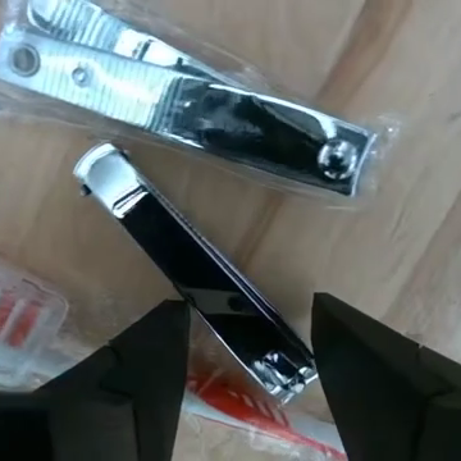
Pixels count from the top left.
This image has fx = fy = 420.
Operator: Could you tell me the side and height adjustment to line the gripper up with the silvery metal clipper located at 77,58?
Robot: left by 1.4 inches, up by 2.4 inches
